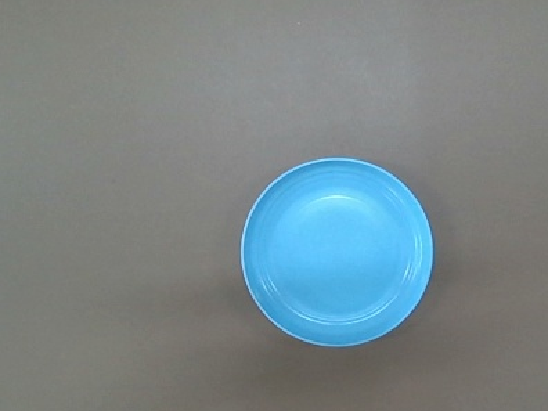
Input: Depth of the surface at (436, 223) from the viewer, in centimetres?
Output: 55.7 cm
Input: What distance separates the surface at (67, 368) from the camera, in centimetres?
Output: 60.8 cm
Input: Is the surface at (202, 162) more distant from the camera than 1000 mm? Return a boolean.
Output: False
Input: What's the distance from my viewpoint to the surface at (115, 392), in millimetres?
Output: 605 mm
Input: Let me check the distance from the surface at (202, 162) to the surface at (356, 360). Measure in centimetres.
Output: 27.0 cm
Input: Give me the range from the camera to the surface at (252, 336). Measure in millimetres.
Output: 585 mm
